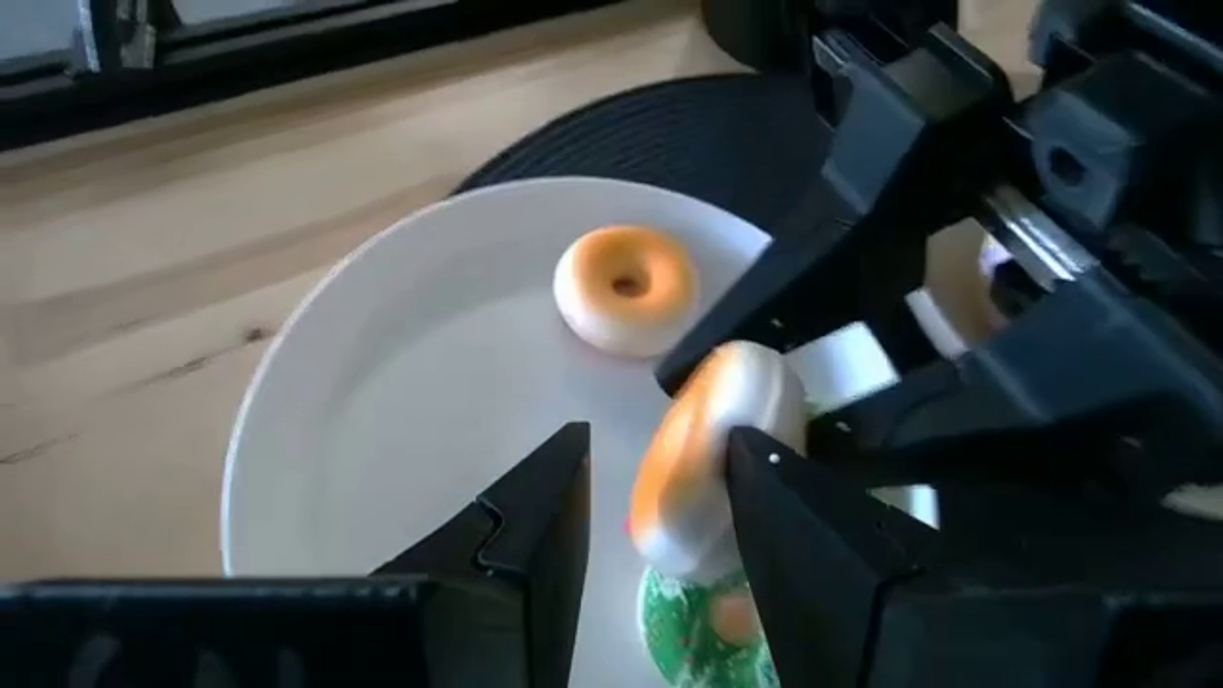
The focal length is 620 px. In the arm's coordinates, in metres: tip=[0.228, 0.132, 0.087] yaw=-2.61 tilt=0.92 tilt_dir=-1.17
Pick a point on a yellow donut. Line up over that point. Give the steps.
Yellow donut: pixel (711, 459)
Spot straight below the gripper: (660, 479)
Error right in the image ~ 0.008 m
Error up in the image ~ 0.002 m
Image right, in the arm's axes = (cos(yaw), sin(yaw)) = (cos(-2.61), sin(-2.61)) = (-0.862, -0.507)
Image up, in the arm's axes = (-sin(yaw), cos(yaw)) = (0.507, -0.862)
Move = error right * image right + error up * image up = 0.008 * (-0.862, -0.507) + 0.002 * (0.507, -0.862) = (-0.006, -0.006) m
Goal = tip + move = (0.228, 0.132) + (-0.006, -0.006) = (0.222, 0.126) m
Distance to move = sqrt((-0.006)**2 + (-0.006)**2) = 0.008 m
Already lined up (within 0.02 m)? 0.008 < 0.02, so yes
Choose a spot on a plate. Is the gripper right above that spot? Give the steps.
Plate: pixel (383, 400)
Spot straight below the gripper: (660, 479)
Error right in the image ~ -0.072 m
Error up in the image ~ 0.049 m
Image right, in the arm's axes = (cos(yaw), sin(yaw)) = (cos(-2.61), sin(-2.61)) = (-0.862, -0.507)
Image up, in the arm's axes = (-sin(yaw), cos(yaw)) = (0.507, -0.862)
Move = error right * image right + error up * image up = -0.072 * (-0.862, -0.507) + 0.049 * (0.507, -0.862) = (0.087, -0.006) m
Goal = tip + move = (0.228, 0.132) + (0.087, -0.006) = (0.315, 0.126) m
Distance to move = sqrt(0.087**2 + (-0.006)**2) = 0.087 m
Lined up (within 0.02 m)? 0.087 >= 0.02, so no
